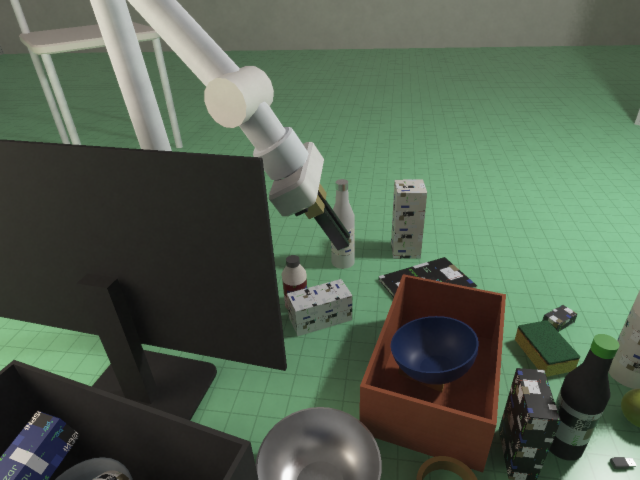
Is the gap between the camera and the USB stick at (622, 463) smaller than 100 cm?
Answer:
Yes.
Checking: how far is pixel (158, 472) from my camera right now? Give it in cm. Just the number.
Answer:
64.7
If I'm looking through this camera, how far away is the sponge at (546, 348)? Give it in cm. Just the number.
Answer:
84.8
